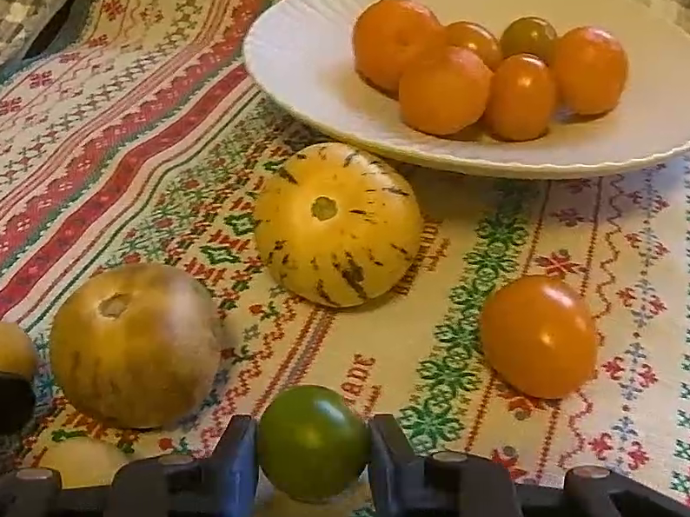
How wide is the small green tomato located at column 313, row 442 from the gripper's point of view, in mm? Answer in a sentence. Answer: Width-wise, the small green tomato located at column 313, row 442 comes in at 25 millimeters.
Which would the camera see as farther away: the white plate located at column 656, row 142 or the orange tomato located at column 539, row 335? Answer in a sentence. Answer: Given the white plate located at column 656, row 142 and the orange tomato located at column 539, row 335, the farther one from the lens is the white plate.
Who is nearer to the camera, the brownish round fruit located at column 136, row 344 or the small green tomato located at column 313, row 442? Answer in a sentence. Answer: Between the small green tomato located at column 313, row 442 and the brownish round fruit located at column 136, row 344, the nearer to the camera turns out to be the small green tomato.
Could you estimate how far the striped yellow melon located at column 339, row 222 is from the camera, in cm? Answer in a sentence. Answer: Measured from the camera, the striped yellow melon located at column 339, row 222 is 19.1 centimeters away.
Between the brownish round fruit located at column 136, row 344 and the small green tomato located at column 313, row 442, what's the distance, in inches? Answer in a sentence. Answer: A straight line from the brownish round fruit located at column 136, row 344 to the small green tomato located at column 313, row 442 would be 2.2 inches long.
